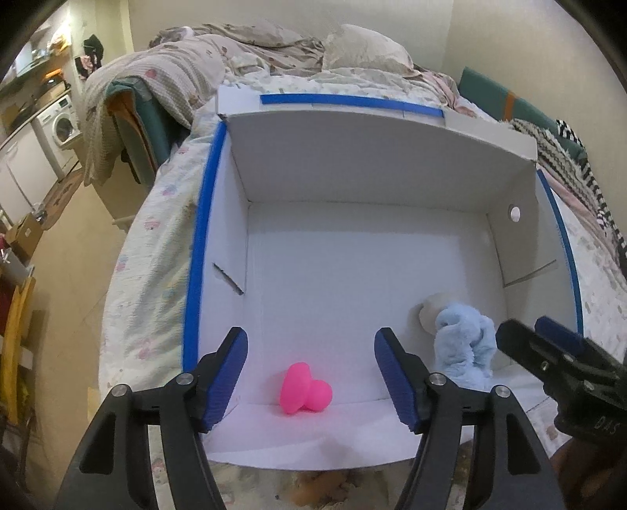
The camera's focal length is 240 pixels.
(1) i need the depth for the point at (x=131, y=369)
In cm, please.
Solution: 19.1 cm
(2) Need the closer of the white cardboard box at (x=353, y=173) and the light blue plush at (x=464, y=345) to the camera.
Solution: the light blue plush
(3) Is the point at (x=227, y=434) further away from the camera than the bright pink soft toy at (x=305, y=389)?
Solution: no
